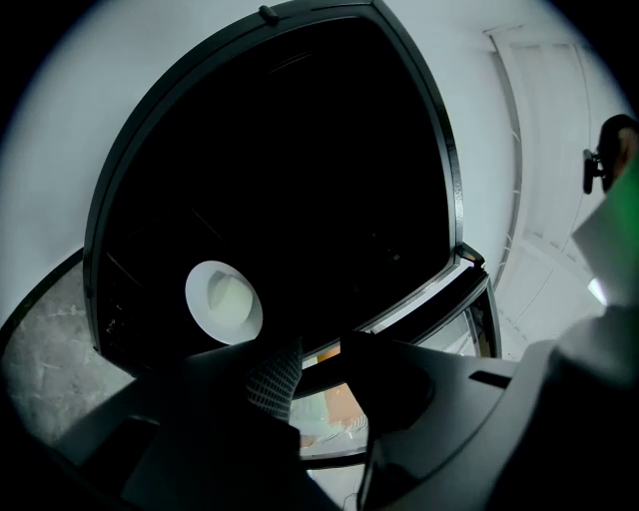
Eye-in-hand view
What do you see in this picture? A wide-angle view past dark gripper fingers shows a round white item against a large black panel with a dark frame, with pale surfaces around it.
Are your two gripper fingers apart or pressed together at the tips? Apart
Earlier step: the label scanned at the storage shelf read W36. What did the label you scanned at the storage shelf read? The label read W36.
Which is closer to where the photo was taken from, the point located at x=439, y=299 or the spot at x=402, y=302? The point located at x=439, y=299
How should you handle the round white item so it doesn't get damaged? Grip it gently by the rim.
